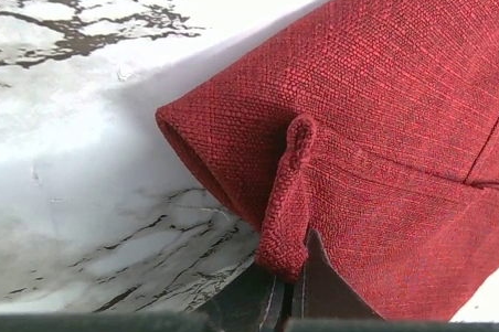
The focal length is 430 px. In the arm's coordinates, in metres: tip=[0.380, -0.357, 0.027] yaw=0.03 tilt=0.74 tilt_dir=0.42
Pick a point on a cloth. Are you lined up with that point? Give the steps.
Cloth: at (414, 122)
Spot straight below the gripper: (288, 231)
Error right in the picture ≈ 0.058 m
Error up in the picture ≈ 0.024 m
Picture right, in the arm's axes = (cos(yaw), sin(yaw)) = (cos(0.03), sin(0.03)) = (1.000, 0.030)
Picture up, in the arm's axes = (-sin(yaw), cos(yaw)) = (-0.030, 1.000)
Move = error right × picture right + error up × picture up = 0.058 × (1.000, 0.030) + 0.024 × (-0.030, 1.000) = (0.057, 0.026) m
Goal = tip + move = (0.380, -0.357) + (0.057, 0.026) = (0.437, -0.331) m
Distance to move = √(0.057² + 0.026²) = 0.063 m
Lined up (within 0.02 m)? 0.063 ≥ 0.02, so no
